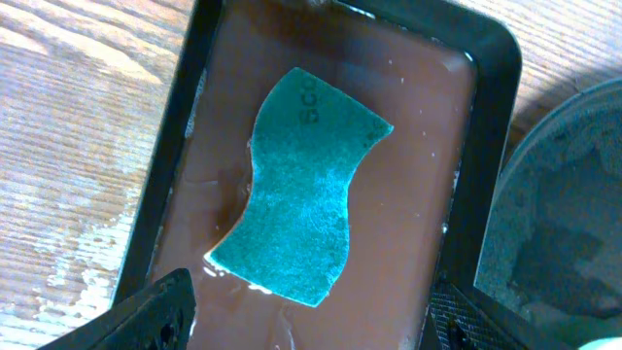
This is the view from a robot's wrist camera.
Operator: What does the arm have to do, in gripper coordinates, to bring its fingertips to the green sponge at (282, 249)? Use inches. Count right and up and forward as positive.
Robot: -0.6, -1.5, 2.5
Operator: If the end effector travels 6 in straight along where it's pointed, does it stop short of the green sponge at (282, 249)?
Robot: no
